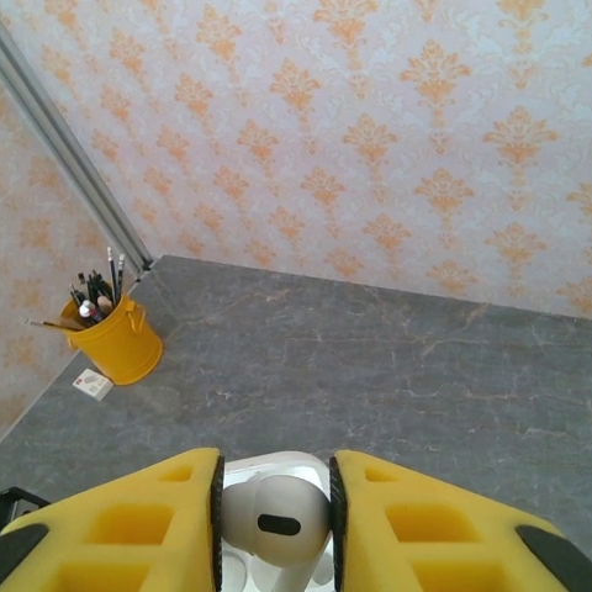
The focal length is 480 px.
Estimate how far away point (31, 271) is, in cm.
75.4
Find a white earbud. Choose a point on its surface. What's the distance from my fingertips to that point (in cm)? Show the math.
Where the fingertips would meet: pixel (281, 473), depth ≈ 9.3 cm
White earbud: pixel (273, 517), depth ≈ 8.6 cm
Forward = object depth − fingertip depth = 8.6 − 9.3 = -0.7 cm
Right of the fingertips ≈ -0.2 cm
Down from the fingertips ≈ 0.5 cm
Total distance = √(forward² + right² + down²) = √((-0.7)² + (-0.2)² + 0.5²) = 0.9 cm
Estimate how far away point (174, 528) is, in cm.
6.4
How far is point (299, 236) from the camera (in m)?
0.664
